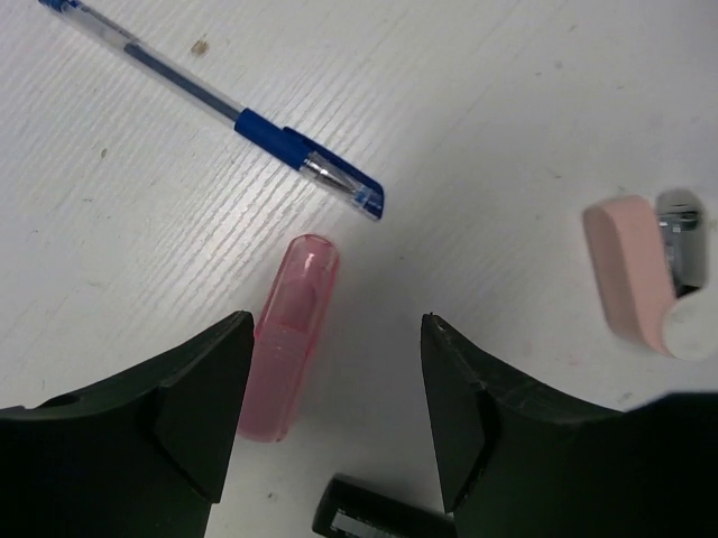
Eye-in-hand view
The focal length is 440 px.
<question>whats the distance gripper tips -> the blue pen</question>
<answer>About 7.2 centimeters from the blue pen.</answer>
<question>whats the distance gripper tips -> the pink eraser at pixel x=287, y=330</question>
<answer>About 3.5 centimeters from the pink eraser at pixel x=287, y=330.</answer>
